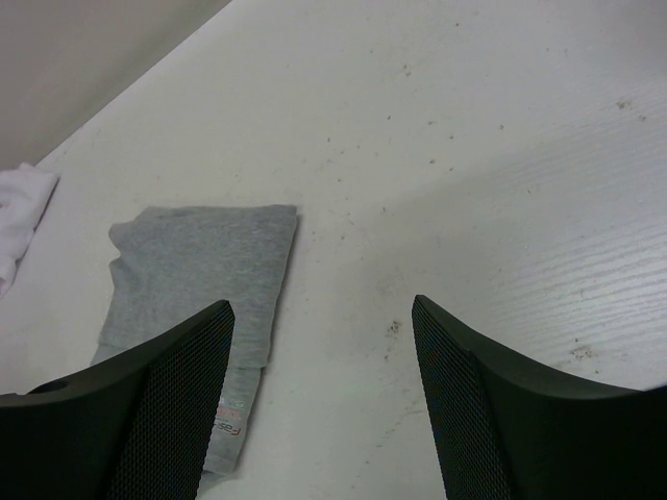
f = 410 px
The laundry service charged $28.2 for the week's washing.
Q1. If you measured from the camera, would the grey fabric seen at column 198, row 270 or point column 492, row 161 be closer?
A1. point column 492, row 161

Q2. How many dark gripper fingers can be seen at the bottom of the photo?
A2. Two dark gripper fingers can be seen.

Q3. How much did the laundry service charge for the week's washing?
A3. $28.2

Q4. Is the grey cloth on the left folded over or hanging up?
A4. The grey cloth is lying folded over on the flat surface.

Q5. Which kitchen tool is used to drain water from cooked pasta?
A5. A colander

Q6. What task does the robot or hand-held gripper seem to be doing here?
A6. It seems to be handling or folding cloth on a flat surface.

